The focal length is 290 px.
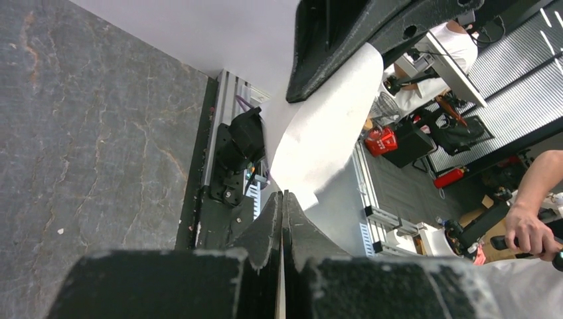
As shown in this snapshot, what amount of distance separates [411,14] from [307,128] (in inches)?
3.52

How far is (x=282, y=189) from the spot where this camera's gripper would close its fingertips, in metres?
0.004

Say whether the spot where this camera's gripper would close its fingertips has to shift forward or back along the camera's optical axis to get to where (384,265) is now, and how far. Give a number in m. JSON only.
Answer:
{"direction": "back", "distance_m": 0.117}

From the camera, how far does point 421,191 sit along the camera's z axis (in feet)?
11.459

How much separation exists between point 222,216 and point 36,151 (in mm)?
295

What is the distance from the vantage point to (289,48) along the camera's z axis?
2.462ft

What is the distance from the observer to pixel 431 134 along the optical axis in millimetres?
3575

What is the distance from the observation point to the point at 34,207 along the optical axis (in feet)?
1.201

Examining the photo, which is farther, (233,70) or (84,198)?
(233,70)

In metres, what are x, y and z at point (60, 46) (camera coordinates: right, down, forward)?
(-0.406, -0.205, 0.511)

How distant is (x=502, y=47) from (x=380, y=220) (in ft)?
12.485

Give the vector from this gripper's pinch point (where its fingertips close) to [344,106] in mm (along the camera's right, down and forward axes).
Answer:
(35, -49, 13)

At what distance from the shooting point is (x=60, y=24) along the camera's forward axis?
21.10 inches

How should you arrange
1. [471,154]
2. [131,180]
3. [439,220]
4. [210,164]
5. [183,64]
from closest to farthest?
[131,180], [210,164], [183,64], [439,220], [471,154]

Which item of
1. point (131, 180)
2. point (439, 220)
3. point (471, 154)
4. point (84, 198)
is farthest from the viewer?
point (471, 154)

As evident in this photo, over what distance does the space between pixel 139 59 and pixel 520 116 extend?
13.660 ft

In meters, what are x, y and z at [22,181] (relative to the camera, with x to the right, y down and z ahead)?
(-0.345, 0.028, 0.372)

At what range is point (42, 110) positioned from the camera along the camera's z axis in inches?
17.13

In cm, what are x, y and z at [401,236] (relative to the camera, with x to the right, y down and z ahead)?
(35.9, 23.7, 89.0)

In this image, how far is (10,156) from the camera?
37.9 centimetres

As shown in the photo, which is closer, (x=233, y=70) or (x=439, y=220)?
(x=233, y=70)

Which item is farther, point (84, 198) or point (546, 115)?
point (546, 115)

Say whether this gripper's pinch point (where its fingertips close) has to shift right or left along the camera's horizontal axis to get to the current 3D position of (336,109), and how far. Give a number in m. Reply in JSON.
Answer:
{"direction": "right", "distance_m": 0.030}

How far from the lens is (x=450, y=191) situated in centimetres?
404.8

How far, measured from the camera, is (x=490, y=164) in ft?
11.826

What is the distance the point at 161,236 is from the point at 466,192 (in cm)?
453.7

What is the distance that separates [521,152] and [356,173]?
3.619 meters
